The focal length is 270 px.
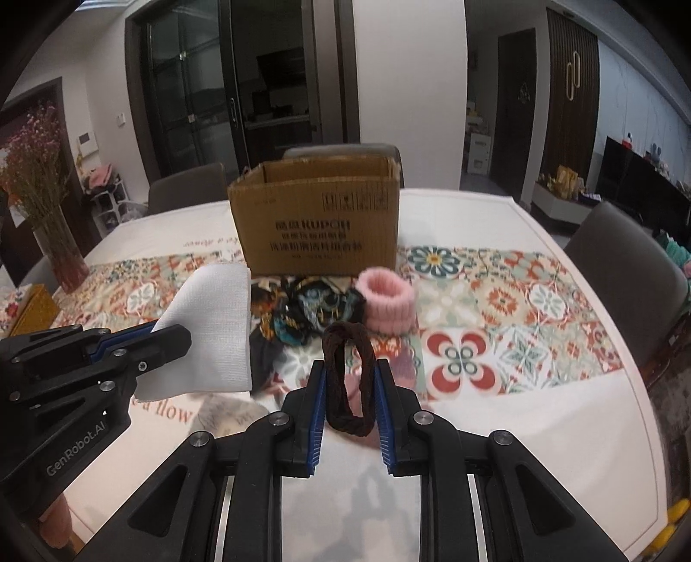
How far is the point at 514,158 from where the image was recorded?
2.287m

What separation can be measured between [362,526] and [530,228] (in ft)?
2.154

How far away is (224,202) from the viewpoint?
70.6 cm

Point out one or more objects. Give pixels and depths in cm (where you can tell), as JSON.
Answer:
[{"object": "patterned tablecloth", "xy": [497, 303], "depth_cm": 34.4}, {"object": "box", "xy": [318, 216], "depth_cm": 33.1}, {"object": "dark brown braided hair band", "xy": [348, 381]}, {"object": "pink knitted cuff", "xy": [387, 303], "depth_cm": 28.7}]

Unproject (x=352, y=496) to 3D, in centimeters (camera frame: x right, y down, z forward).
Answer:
(0.2, 17.3, 18.5)

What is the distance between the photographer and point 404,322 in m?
0.300

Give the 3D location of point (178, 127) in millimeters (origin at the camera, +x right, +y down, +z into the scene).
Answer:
(-1181, -1172, 1268)

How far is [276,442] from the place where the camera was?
68 millimetres

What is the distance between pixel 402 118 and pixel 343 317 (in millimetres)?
1353

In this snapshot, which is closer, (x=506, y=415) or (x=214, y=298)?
(x=214, y=298)

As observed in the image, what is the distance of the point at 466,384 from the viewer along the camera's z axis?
259 mm

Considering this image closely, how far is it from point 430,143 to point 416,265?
120.3 centimetres

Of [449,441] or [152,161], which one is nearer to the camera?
[449,441]

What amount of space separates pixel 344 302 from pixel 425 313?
0.401 ft

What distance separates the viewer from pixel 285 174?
0.430 metres

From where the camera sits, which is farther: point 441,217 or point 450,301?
point 441,217

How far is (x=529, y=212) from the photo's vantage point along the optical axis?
7.036 ft

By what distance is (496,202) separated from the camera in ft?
2.040
